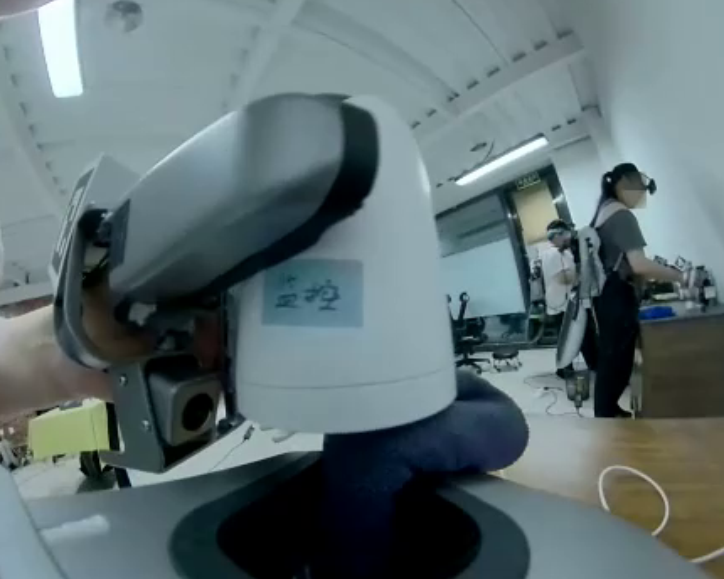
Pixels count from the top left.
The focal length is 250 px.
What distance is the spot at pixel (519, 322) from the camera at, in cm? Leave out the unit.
366.4
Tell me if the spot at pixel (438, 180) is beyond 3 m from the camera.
Yes.
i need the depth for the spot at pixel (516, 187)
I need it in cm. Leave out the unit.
355.9
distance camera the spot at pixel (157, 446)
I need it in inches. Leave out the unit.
2.8
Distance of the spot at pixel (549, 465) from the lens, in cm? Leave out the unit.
24.9
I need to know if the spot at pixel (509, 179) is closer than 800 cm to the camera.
Yes.
